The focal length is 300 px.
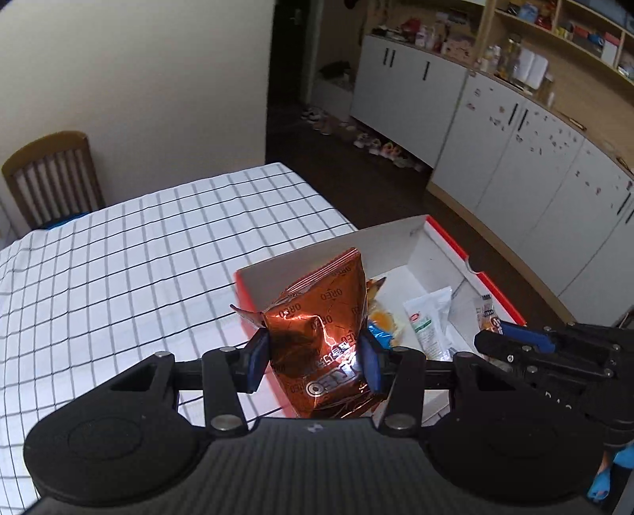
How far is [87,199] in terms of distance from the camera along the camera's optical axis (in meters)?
0.862

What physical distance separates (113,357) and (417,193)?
78.74 inches

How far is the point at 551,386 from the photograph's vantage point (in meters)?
0.105

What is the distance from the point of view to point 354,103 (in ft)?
7.322

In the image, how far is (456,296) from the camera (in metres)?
0.371

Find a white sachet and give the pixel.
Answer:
(426, 317)

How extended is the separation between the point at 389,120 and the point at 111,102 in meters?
1.868

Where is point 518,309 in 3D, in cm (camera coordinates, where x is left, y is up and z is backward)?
(-112.9, -24.9, -134.3)

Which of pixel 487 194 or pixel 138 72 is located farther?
pixel 487 194

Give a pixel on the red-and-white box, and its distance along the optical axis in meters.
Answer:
[396, 242], 0.396 meters

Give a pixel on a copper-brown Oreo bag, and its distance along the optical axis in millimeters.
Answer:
[321, 337], 132 millimeters

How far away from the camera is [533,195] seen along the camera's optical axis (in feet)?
4.222

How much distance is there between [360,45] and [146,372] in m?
2.699

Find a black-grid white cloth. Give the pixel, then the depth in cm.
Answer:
(139,258), 40.6 cm

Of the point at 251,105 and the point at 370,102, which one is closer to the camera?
the point at 251,105

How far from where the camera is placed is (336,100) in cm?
240.6

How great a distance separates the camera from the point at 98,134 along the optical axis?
80.0cm

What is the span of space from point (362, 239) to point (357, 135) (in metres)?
2.210

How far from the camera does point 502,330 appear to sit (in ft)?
0.572

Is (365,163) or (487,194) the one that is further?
(365,163)

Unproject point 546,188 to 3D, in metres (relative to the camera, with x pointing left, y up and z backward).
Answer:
(-1.257, 0.414, -1.202)
